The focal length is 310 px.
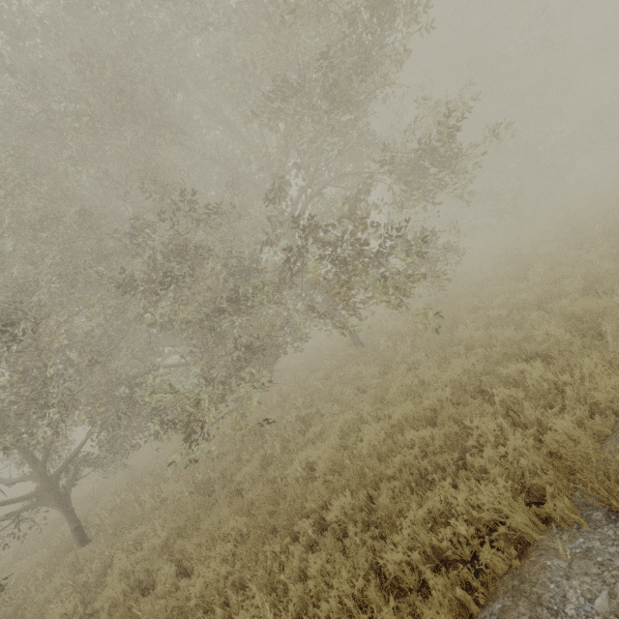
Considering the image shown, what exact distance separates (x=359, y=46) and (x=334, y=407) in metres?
9.01

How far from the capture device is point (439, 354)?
25.3 feet

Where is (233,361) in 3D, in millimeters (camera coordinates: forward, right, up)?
(10914, -2677, -1825)

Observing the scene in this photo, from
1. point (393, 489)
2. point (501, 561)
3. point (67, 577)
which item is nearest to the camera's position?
point (501, 561)

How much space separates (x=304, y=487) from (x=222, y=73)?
11.6 metres

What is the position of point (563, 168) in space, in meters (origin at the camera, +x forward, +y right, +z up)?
(18.56, 15.23, 8.44)

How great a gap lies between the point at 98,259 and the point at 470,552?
10.4 metres

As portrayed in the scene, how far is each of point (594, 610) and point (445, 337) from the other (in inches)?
252

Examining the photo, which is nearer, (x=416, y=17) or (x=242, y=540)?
(x=242, y=540)

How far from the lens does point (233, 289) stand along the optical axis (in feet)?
25.8

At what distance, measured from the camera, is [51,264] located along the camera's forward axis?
8.48 metres

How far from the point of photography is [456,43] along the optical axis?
16.4 meters

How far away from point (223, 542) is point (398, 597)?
3.54 meters

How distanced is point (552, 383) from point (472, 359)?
61.4 inches

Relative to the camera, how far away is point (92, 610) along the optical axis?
6.09 meters

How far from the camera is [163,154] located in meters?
10.5

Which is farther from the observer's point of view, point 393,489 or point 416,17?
point 416,17

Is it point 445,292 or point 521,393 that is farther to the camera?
point 445,292

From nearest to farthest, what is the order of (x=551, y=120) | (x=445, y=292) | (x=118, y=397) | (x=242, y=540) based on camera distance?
(x=242, y=540)
(x=118, y=397)
(x=445, y=292)
(x=551, y=120)

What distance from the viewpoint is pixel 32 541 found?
1056cm

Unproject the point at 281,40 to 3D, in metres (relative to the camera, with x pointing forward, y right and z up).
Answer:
(10.45, -0.93, 9.09)

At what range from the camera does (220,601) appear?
456cm

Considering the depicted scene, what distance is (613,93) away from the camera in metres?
20.3
